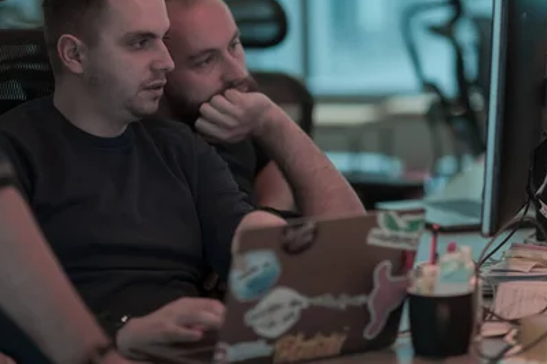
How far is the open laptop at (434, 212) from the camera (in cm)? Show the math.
Edges: (376, 208), (480, 208)
Real span ≈ 18.3 cm
Apparent span = 480 - 376 = 104 px
Focal length ≈ 2210 px
Distance from the camera = focal length * real span / apparent span = 2210 * 18.3 / 104 = 388.9 cm
